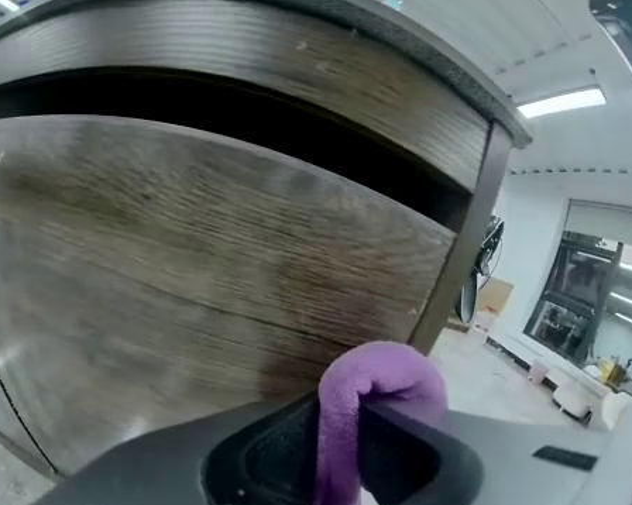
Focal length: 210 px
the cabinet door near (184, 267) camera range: 0.09 m.
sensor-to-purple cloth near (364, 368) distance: 0.08 m.
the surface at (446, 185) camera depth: 0.10 m.
